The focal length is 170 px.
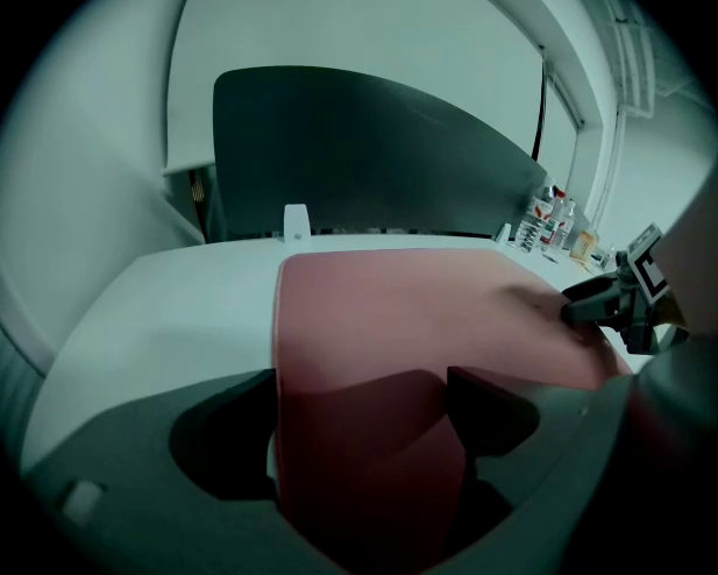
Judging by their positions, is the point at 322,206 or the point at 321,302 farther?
the point at 322,206

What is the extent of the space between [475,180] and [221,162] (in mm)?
450

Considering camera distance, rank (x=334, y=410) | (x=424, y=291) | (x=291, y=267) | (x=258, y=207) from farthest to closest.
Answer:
(x=258, y=207) > (x=291, y=267) > (x=424, y=291) > (x=334, y=410)

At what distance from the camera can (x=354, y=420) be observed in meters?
0.098

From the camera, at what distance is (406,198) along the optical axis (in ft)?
0.946

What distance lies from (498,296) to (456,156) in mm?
262

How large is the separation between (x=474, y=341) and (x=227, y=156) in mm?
362

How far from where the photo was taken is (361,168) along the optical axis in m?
0.239

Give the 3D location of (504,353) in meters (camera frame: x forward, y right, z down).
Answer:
(0.120, 0.126, 0.057)

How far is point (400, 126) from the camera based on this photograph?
20.8cm

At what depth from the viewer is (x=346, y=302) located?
16.2cm

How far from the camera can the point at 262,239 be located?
0.904ft

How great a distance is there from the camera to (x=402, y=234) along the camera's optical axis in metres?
0.341

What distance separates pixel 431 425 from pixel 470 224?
1.412 ft

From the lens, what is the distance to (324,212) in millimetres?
268

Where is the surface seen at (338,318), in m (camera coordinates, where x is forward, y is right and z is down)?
(0.145, -0.018, 0.026)

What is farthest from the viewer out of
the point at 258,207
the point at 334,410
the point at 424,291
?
the point at 258,207

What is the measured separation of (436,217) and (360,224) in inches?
6.48

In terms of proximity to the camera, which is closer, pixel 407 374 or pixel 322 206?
pixel 407 374

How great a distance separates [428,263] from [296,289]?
18.2 cm

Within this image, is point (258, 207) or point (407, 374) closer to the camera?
point (407, 374)

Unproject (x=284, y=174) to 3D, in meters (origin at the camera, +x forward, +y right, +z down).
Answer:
(0.215, -0.107, -0.161)

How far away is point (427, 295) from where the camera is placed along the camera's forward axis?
180mm
